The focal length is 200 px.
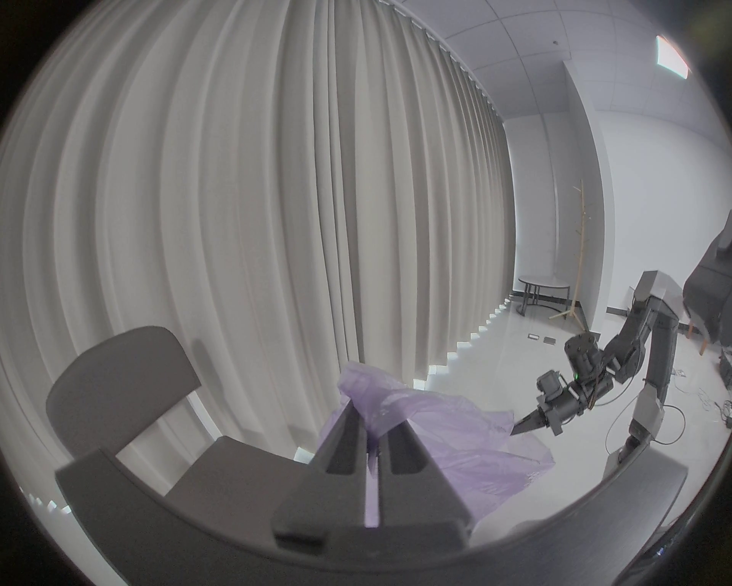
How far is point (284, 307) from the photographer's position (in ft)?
1.862

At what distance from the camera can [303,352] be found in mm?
706

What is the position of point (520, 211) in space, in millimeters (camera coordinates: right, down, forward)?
(2306, -1235, 2361)

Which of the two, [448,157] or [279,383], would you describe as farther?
[448,157]

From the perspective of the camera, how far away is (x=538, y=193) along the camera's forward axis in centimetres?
208.7

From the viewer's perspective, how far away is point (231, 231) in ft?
1.629

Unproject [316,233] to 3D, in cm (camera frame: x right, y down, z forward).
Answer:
(-15.5, -18.8, 58.7)

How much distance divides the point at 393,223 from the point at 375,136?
39.7cm

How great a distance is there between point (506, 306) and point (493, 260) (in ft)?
3.298

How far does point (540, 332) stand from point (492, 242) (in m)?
1.058

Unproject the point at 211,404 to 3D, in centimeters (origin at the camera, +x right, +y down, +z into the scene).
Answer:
(-53.6, 38.1, 51.7)

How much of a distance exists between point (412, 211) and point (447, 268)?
18.66 inches

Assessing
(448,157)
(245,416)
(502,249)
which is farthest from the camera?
(502,249)

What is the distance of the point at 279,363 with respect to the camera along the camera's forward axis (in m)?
0.618

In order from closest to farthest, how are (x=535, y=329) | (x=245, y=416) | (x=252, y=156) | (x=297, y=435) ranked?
1. (x=252, y=156)
2. (x=245, y=416)
3. (x=297, y=435)
4. (x=535, y=329)

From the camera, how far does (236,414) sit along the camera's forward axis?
529 mm

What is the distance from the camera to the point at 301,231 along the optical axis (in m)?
0.593

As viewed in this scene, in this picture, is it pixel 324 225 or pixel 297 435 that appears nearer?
pixel 324 225

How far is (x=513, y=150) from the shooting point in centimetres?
216.9

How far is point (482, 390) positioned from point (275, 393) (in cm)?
118.3

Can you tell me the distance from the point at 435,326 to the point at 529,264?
7.739 ft

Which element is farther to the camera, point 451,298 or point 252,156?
point 451,298

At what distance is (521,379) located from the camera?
107.9 cm
